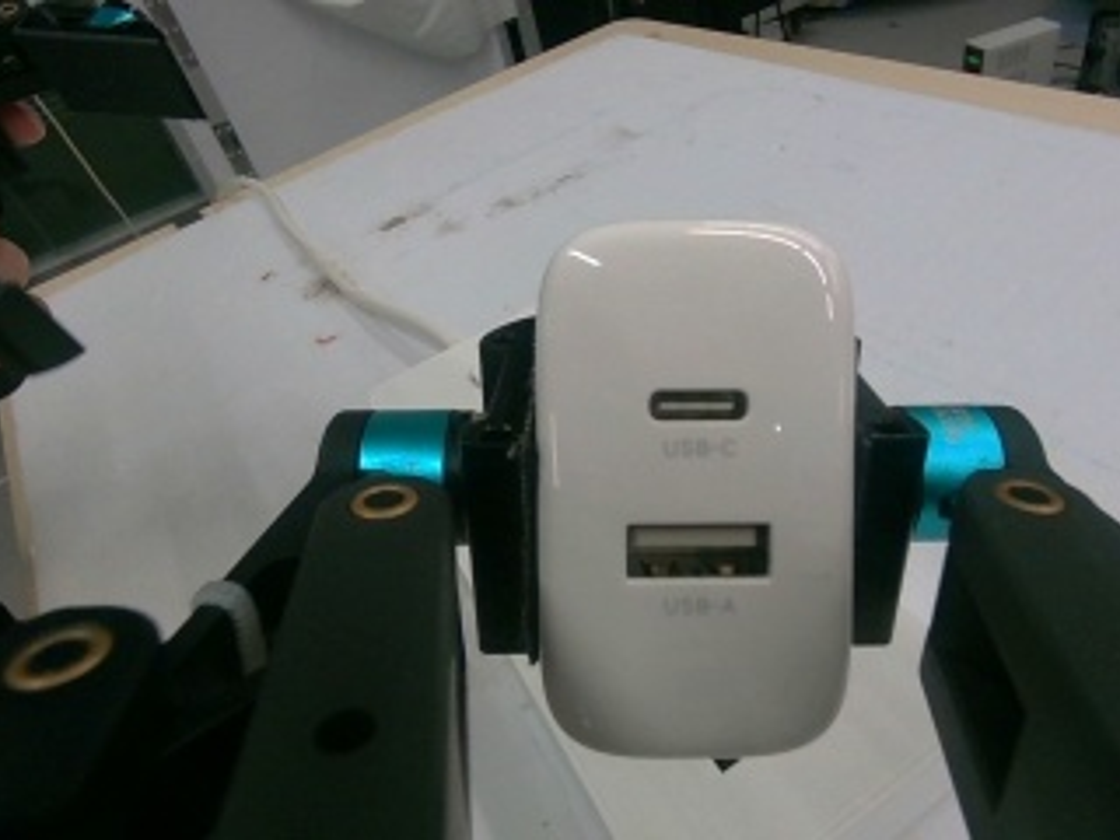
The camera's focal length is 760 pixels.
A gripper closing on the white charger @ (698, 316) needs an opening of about 3 centimetres.
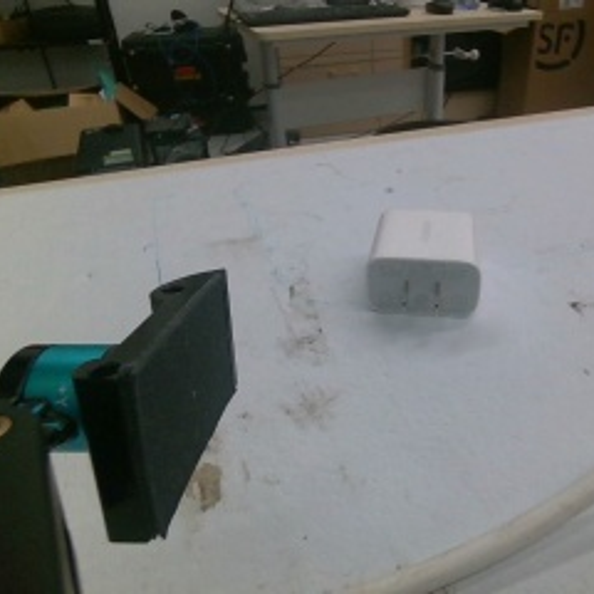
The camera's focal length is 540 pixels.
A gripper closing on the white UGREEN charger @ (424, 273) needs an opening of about 4 centimetres.
